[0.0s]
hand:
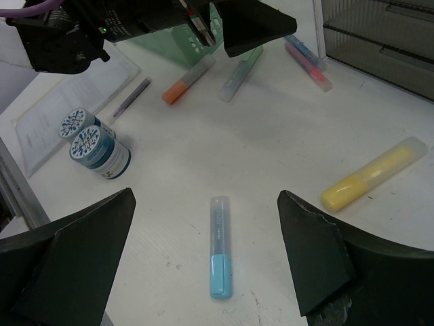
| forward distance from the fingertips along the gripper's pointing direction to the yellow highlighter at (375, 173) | 8.9cm. |
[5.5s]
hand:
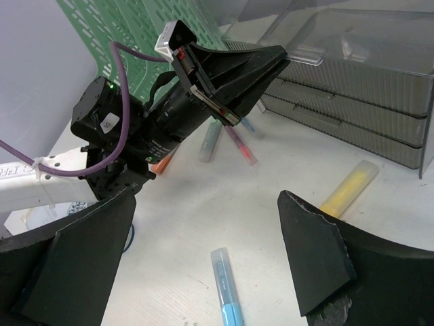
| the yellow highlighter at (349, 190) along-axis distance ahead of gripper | 9.8cm. |
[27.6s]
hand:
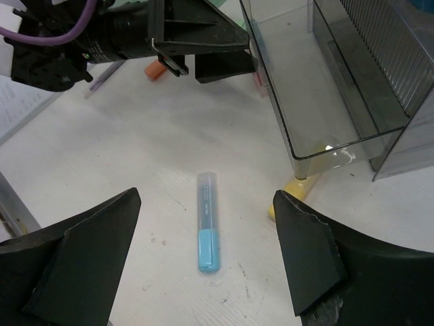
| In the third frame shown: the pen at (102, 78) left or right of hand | Left. |
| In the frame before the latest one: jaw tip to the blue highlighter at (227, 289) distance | 23.8cm. |
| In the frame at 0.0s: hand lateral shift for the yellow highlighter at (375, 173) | Right by 17.2cm. |
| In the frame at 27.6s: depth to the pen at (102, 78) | 49.6cm. |
